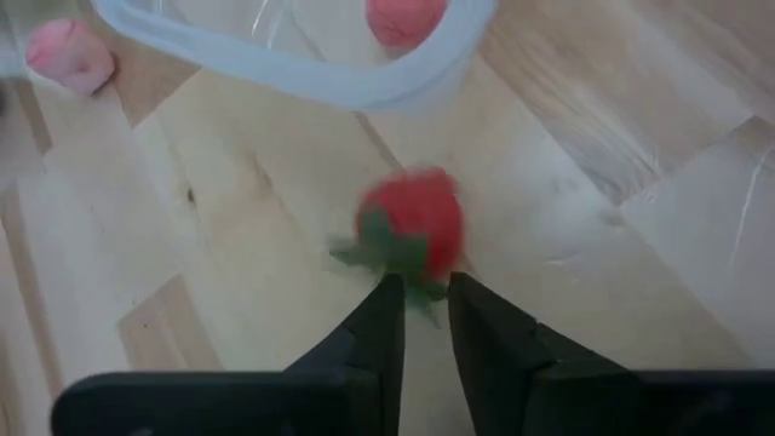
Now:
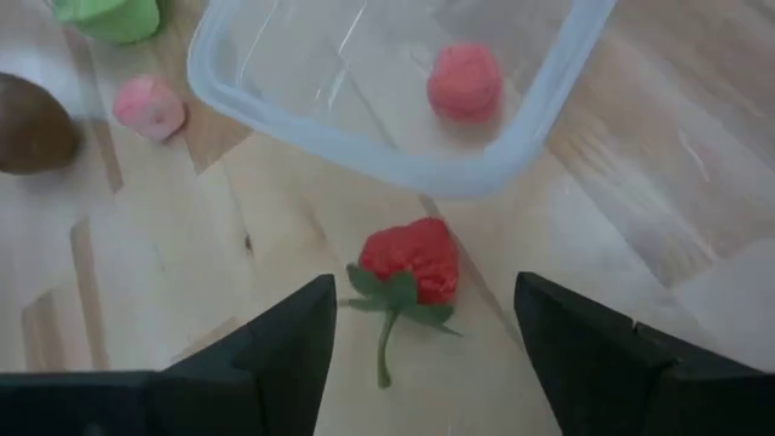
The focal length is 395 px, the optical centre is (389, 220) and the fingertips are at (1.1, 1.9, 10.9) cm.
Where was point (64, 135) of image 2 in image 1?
out of view
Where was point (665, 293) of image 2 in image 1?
[613, 211]
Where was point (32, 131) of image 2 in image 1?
out of view
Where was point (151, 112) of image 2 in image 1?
[70, 58]
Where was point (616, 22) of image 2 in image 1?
out of view
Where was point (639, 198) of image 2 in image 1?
[587, 117]
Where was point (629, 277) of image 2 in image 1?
[577, 197]
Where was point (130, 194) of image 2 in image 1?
[60, 154]
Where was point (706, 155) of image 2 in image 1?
[652, 67]
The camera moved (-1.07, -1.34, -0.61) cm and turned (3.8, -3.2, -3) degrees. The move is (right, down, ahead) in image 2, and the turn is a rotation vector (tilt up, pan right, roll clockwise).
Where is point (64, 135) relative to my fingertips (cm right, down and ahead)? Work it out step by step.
In image 1: out of view, so can't triangulate
Depth by eye ~ 21.8 cm
Right of the camera ~ -18.2 cm
Down from the camera ~ -4.8 cm
From the fingertips = (right, down, depth) - fingertips = (-18.2, -4.8, 21.8) - (1.1, 1.9, 10.9) = (-19.3, -6.7, 10.9) cm
If I closed now, would that point be between the fingertips? no
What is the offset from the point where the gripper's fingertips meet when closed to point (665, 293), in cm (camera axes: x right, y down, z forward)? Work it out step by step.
In image 1: (613, 211)
Lens distortion: small
Corrected for the turn = (613, 211) rotated by (-3.8, 3.2, 3) degrees = (643, 250)
Parallax in y = 250 - 293 = -43 px
Pixels from centre = 250 - 220 = 30 px
Depth = (focal length * move down - pixels from centre * move ahead) / parallax = (395 * (-1.34) - 30 * (-0.61)) / (-43) = (-529.3 - (-18.3)) / (-43) = -511 / (-43) = 11.9 cm
Right of the camera = (x - centre x) * depth / focal length = (665 - 389) * 11.9 / 395 = 8.3 cm
Down from the camera = (y - centre y) * depth / focal length = (293 - 220) * 11.9 / 395 = 2.2 cm
From the fingertips = (right, down, depth) - fingertips = (8.3, 2.2, 11.9) - (1.1, 1.9, 10.9) = (7.2, 0.3, 1.0) cm
If I closed now, would that point be between the fingertips? no
